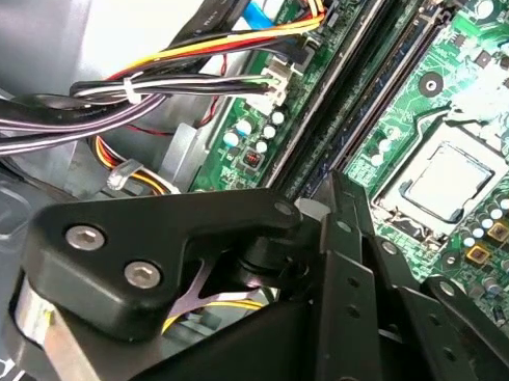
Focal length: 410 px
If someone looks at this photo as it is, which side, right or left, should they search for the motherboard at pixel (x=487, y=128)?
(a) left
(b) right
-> b
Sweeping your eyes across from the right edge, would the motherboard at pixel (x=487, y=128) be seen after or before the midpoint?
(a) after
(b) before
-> b
